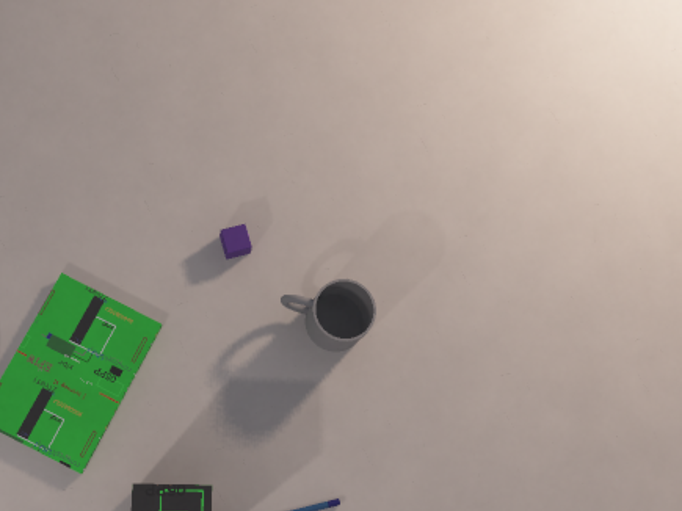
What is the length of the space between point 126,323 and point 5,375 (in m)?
0.151

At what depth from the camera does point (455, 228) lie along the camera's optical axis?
4.431ft

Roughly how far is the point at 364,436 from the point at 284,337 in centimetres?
15.3

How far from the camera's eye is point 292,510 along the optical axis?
4.022ft

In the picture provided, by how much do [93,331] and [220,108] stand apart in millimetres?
328

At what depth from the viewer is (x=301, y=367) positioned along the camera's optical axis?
4.184 feet

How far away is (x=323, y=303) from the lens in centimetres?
129.5

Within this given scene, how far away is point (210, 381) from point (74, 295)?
19.2cm

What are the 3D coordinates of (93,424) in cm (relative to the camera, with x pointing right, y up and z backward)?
(-28.8, -19.6, -120.8)

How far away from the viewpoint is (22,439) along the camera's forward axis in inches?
46.88

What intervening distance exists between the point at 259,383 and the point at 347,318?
13.4cm

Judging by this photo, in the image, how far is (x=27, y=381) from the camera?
3.962ft

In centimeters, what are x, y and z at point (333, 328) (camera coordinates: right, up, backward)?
(-1.0, -8.9, -128.9)

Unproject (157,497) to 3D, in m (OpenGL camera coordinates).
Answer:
(-0.192, -0.253, -1.089)

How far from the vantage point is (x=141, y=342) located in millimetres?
1240

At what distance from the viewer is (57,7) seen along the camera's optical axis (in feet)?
4.405

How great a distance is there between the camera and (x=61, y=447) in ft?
3.922
